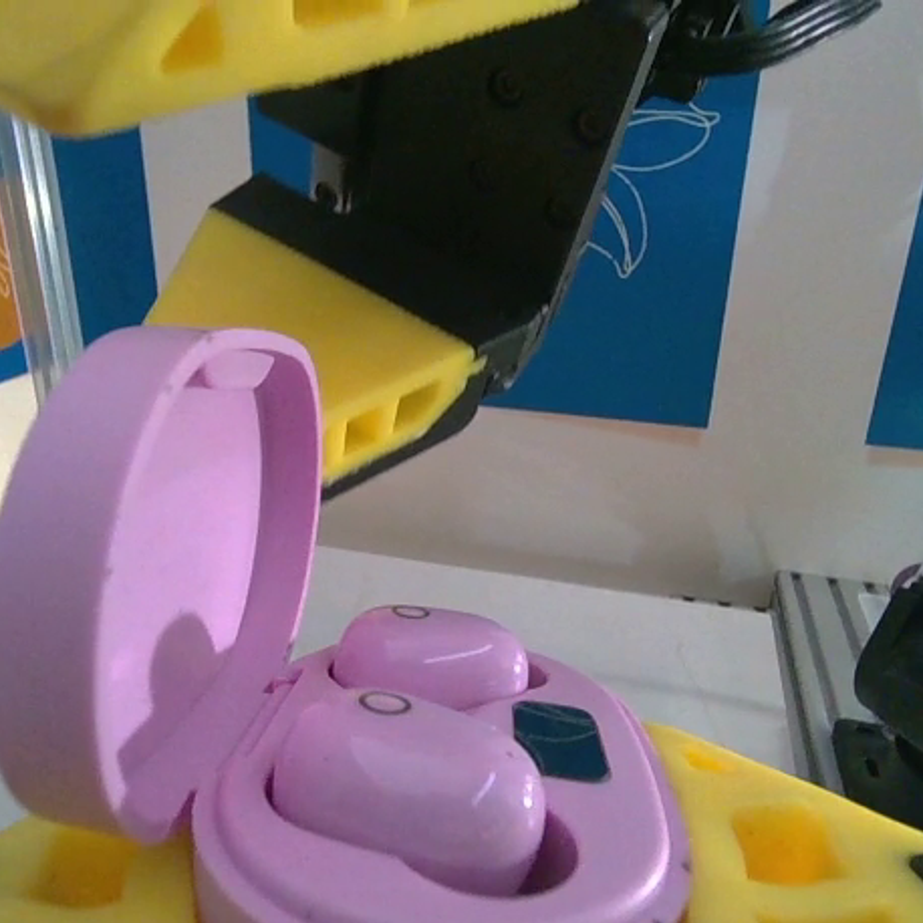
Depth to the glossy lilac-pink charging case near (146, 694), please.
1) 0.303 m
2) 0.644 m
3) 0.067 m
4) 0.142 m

3

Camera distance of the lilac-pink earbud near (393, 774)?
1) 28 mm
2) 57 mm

2

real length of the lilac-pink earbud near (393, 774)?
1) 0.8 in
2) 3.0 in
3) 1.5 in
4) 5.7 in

1

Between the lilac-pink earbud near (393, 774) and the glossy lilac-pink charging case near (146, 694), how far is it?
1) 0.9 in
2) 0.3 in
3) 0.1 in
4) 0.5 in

1

